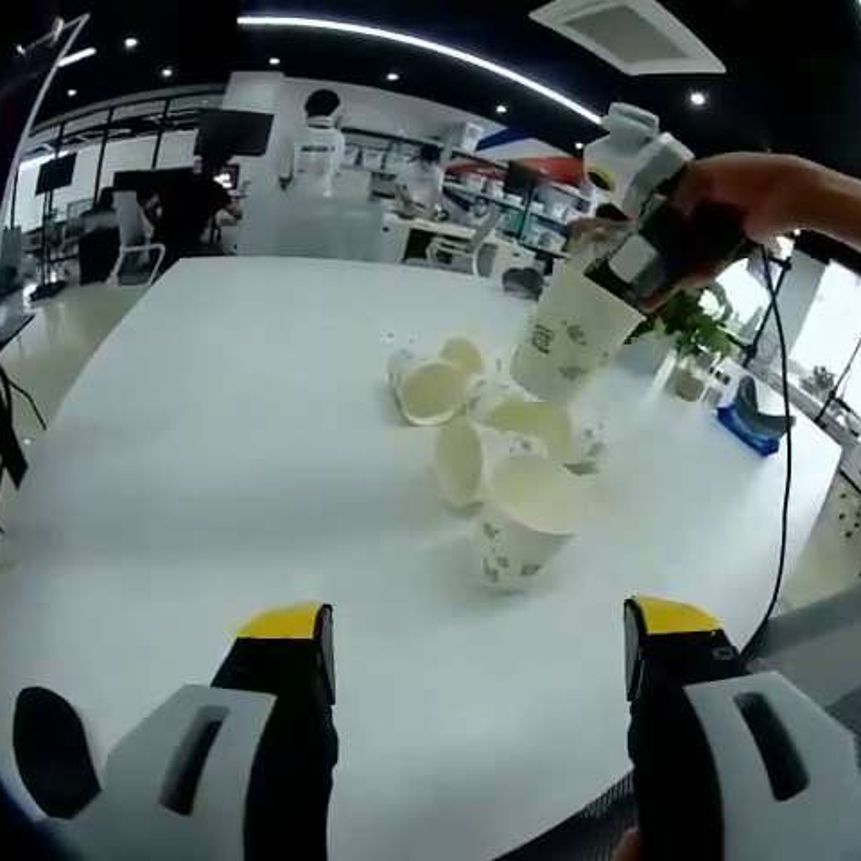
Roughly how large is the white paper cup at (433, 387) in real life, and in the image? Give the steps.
Physical span ≈ 7.9 cm
Edge pixels: (391, 387), (465, 387)
Span in pixels = 465 - 391 = 74 px
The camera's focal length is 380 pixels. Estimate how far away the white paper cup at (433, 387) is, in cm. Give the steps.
Distance from the camera = focal length × physical span / span in pixels = 380 × 7.9 / 74 = 40.6 cm
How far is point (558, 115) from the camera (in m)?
3.981
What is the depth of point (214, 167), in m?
1.698
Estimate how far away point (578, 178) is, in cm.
506.7
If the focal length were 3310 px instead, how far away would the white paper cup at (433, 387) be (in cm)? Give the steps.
Distance from the camera = focal length × physical span / span in pixels = 3310 × 7.9 / 74 = 353.4 cm
